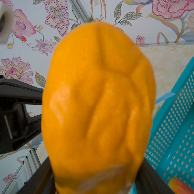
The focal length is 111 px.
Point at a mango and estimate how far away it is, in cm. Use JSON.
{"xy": [98, 103], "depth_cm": 5.9}
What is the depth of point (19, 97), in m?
0.101
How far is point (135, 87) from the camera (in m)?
0.064
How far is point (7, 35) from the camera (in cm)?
10.9
